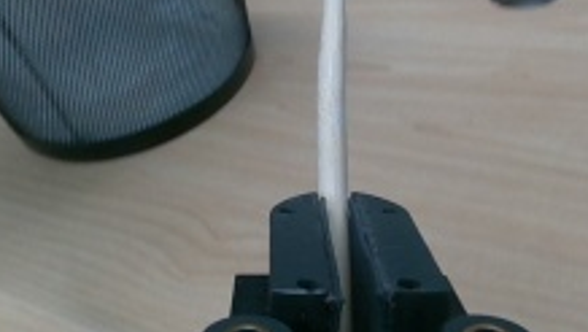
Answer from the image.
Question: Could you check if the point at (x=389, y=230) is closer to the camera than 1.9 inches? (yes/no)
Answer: no

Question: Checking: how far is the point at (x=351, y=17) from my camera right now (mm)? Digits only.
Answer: 446

